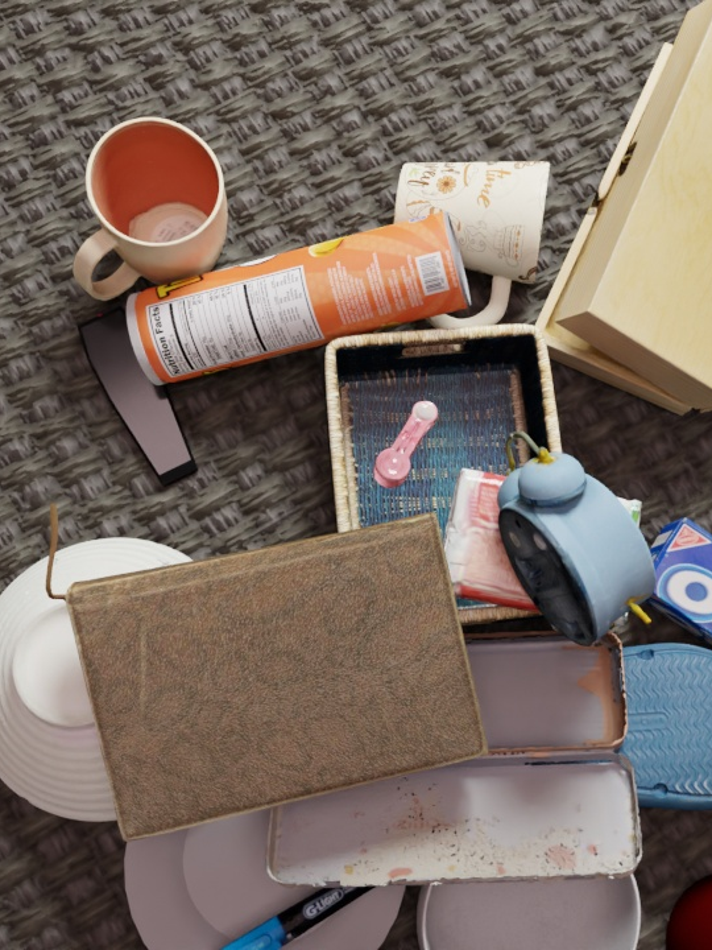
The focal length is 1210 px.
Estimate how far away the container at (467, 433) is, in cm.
78.3
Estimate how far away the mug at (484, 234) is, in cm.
82.3
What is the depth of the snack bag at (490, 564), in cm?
72.5
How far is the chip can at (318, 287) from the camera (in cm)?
77.6
